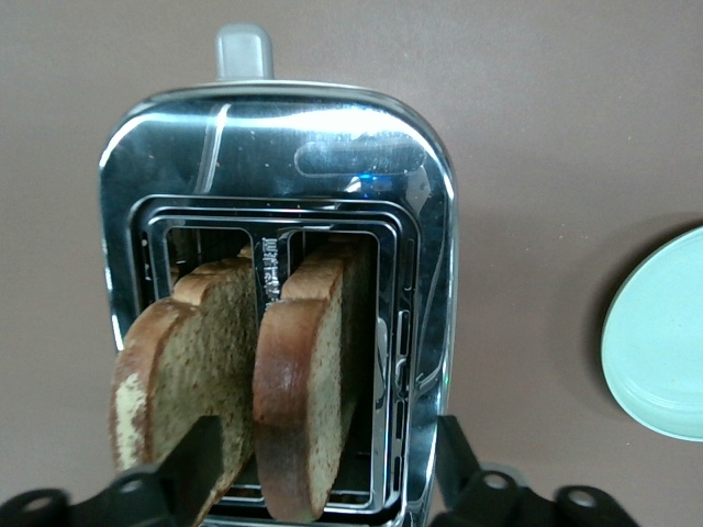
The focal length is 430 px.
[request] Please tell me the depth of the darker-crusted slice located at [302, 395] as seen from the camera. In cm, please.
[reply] 14.6 centimeters
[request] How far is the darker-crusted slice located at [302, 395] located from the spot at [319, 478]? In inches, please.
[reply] 1.8 inches
